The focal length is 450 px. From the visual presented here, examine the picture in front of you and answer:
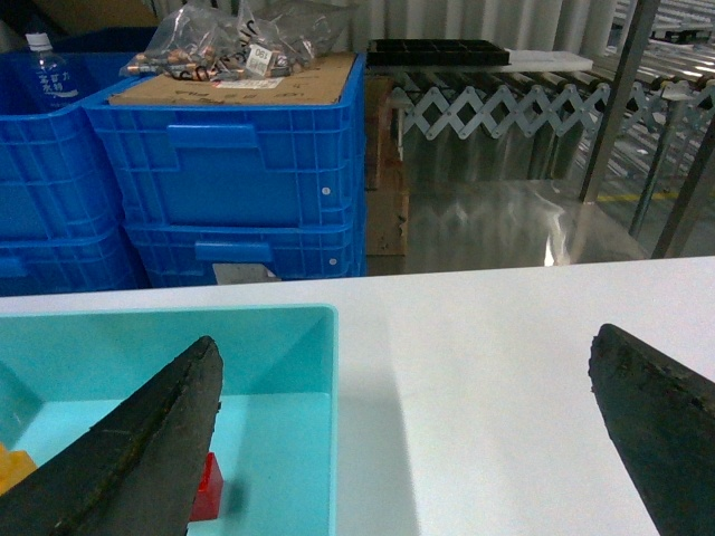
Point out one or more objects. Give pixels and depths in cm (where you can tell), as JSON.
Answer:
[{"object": "blue box", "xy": [325, 391]}, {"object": "expandable roller conveyor", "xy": [503, 106], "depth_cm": 146.1}, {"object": "red block", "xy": [209, 491], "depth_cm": 31.0}]

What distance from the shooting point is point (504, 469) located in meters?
0.365

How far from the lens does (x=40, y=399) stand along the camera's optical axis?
1.360 ft

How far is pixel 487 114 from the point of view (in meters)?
1.436

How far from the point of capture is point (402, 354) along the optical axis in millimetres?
471

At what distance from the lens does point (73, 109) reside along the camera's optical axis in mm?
520

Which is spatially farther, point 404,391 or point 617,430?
point 404,391

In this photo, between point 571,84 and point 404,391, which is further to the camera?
point 571,84

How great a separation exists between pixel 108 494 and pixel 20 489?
0.014m

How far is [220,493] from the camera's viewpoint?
0.333 metres

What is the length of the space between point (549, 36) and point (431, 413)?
6.648ft

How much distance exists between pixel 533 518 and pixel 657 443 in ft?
0.986

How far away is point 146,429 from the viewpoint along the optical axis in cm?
7.0

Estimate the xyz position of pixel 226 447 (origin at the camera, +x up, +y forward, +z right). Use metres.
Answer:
(-0.142, 0.375, -0.116)

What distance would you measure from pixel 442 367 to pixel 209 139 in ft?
1.219

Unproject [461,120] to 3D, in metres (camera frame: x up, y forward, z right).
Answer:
(0.526, 1.482, 0.324)

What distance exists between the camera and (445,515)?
0.334 metres

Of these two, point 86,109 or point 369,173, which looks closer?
point 86,109
